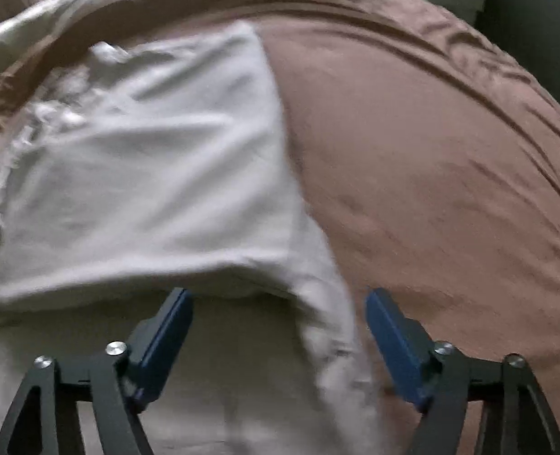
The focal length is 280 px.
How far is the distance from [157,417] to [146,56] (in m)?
0.35

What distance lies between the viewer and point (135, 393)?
0.06 metres

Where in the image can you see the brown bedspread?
[464,165]

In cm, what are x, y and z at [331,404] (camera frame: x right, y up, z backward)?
(2.5, -8.6, -11.6)

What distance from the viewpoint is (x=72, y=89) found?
0.27 meters

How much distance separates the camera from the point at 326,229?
0.17m

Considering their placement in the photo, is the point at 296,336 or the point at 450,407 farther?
the point at 296,336

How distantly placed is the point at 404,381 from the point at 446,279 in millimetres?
101

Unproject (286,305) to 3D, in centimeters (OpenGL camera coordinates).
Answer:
(0.3, -4.3, -15.4)

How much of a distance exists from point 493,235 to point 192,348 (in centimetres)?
21.3

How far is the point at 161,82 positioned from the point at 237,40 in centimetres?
9.6

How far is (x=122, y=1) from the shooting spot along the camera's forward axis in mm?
339

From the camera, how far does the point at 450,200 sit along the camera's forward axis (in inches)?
6.94

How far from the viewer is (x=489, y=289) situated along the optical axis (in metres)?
0.14

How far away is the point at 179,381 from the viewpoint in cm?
13.6

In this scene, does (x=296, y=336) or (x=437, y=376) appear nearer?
(x=437, y=376)

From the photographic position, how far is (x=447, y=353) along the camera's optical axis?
72 mm

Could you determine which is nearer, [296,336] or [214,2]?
[296,336]
